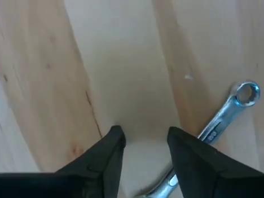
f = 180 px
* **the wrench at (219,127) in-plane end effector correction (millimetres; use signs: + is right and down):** (41, -7)
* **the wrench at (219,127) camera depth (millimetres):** 104
